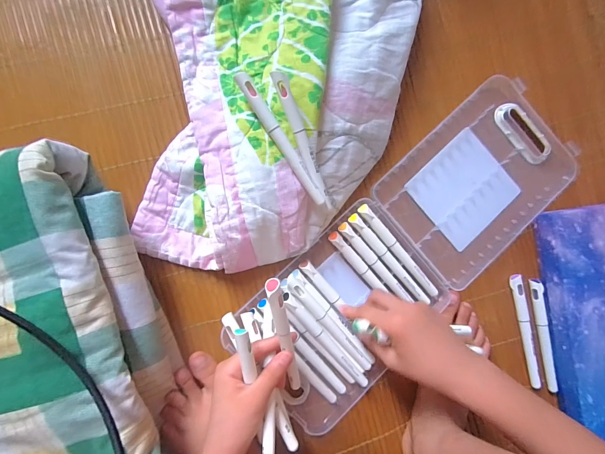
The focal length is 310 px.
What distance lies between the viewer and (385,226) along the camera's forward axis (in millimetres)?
345

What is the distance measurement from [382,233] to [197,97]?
230 mm

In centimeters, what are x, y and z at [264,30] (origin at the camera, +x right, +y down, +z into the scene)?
(-3.6, -18.6, 29.6)

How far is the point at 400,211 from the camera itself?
0.361 meters

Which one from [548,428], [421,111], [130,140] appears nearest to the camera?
[548,428]

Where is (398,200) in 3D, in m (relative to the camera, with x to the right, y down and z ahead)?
(0.110, -0.030, 0.360)

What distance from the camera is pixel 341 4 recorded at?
0.317 metres

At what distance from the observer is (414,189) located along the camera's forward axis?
0.364 meters

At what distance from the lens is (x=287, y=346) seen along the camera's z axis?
0.899 ft

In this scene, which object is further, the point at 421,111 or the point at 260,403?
the point at 421,111

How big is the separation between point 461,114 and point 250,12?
25.8 cm

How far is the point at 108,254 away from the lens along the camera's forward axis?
0.259 metres

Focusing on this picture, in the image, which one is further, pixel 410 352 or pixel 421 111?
pixel 421 111

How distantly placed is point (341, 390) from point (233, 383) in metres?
0.132

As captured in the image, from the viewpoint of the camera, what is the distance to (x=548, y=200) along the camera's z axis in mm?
373

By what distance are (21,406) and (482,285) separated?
1.487 ft

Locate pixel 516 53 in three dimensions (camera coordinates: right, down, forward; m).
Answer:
(0.265, -0.215, 0.390)

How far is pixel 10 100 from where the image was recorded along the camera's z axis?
0.310 meters

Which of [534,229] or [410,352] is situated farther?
[534,229]

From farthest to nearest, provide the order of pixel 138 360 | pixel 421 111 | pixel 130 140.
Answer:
1. pixel 421 111
2. pixel 130 140
3. pixel 138 360

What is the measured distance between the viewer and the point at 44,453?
0.248m

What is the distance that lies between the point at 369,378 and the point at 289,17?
0.368 m

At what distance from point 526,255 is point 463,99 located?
202mm
